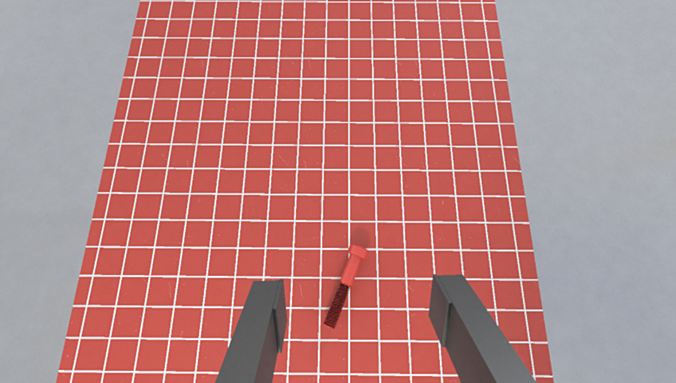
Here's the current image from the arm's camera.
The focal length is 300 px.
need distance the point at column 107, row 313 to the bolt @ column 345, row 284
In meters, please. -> ~0.29 m
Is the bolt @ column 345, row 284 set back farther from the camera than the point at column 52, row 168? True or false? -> false
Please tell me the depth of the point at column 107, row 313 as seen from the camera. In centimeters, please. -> That's 36 cm.
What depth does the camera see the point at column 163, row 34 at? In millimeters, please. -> 464 mm, roughly.
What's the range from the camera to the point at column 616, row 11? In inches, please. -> Estimated at 63 in.
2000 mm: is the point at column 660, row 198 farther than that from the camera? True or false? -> false
